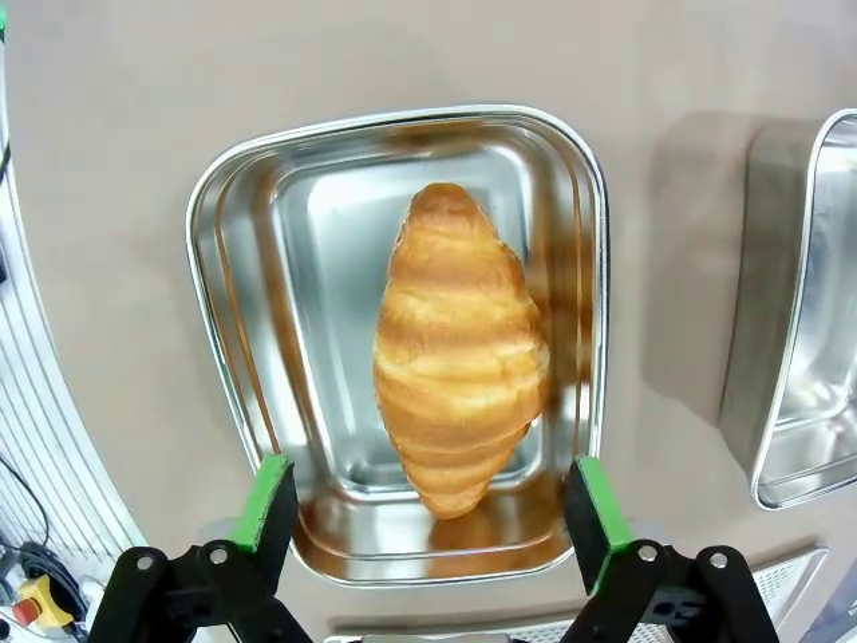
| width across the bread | 7 cm |
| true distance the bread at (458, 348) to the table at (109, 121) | 19 cm |
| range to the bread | 16 cm |
